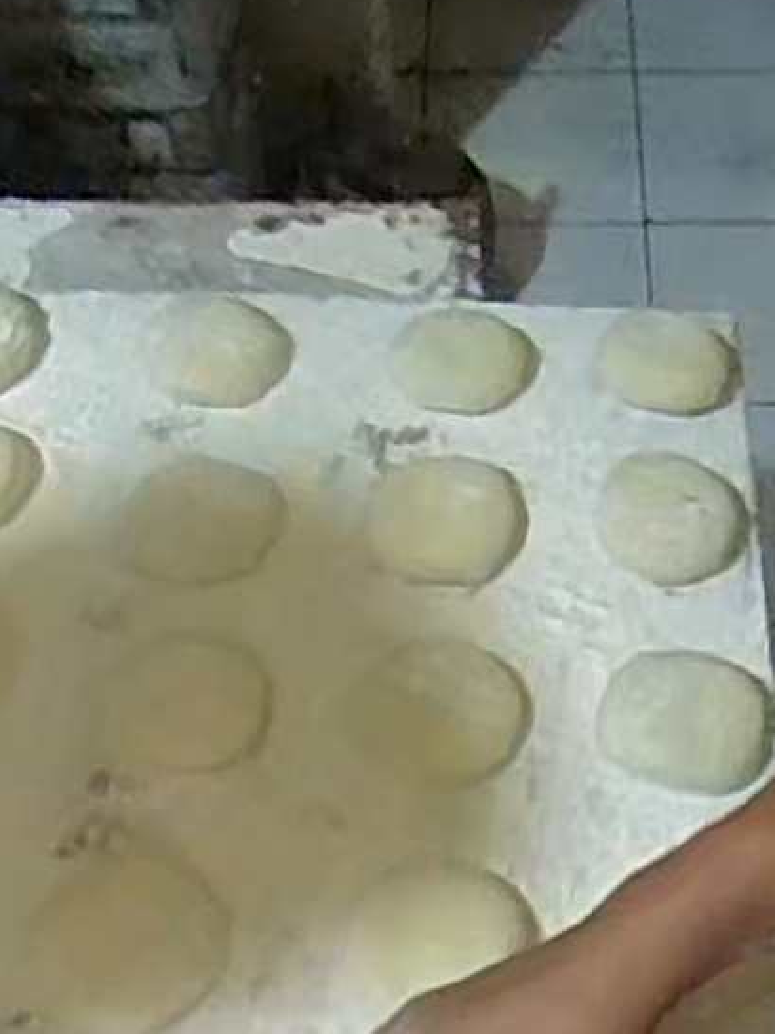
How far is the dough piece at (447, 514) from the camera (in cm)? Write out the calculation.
Edge pixels: (368, 521), (528, 521)
Actual size ≈ 7.3 cm
Apparent size = 528 - 368 = 160 px
Focal length ≈ 1460 px
Depth = focal length * actual size / apparent size = 1460 * 7.3 / 160 = 66.6 cm
